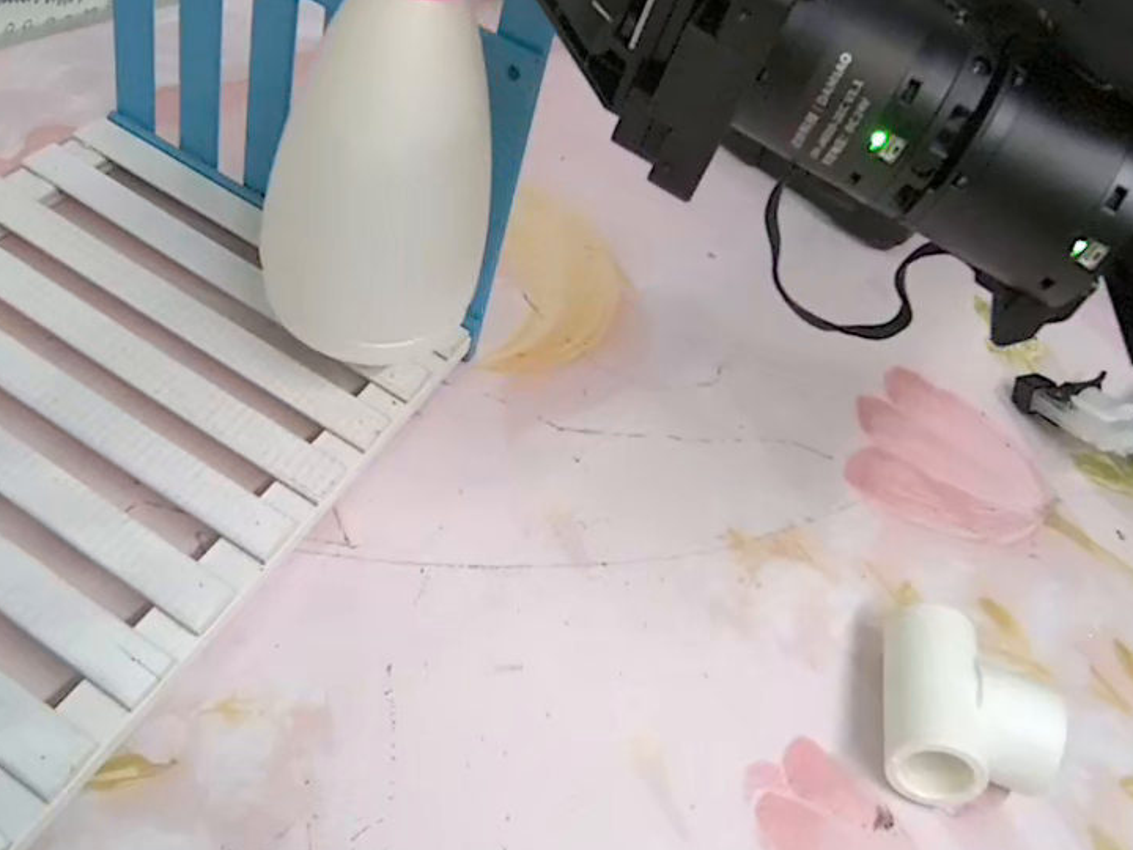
Please work out how wide the small white pipe tee is. (in centimeters) Around 6.4 cm
